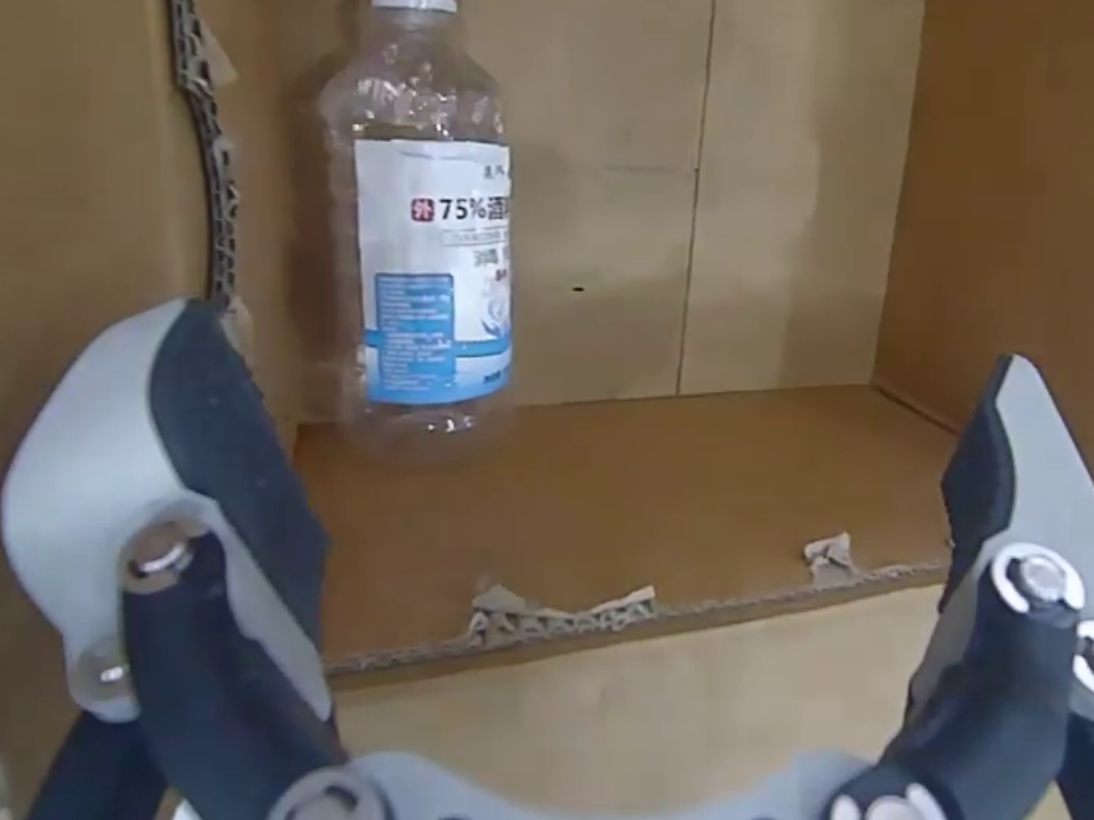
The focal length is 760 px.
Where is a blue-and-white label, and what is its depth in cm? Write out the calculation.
Pixel: (428, 200)
Endpoints: (432, 141), (435, 402)
Span in pixels = √((435 − 432)² + (402 − 141)²) = 261 px
Actual span ≈ 9.0 cm
Depth = focal length × actual span / span in pixels = 760 × 9.0 / 261 = 26.2 cm
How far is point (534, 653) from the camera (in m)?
0.21
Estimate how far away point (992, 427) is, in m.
0.11
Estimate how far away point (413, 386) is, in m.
0.26
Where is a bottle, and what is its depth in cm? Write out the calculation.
Pixel: (414, 120)
Endpoints: (331, 206), (509, 194)
Span in pixels = √((509 − 331)² + (206 − 194)²) = 178 px
Actual span ≈ 6.0 cm
Depth = focal length × actual span / span in pixels = 760 × 6.0 / 178 = 25.6 cm
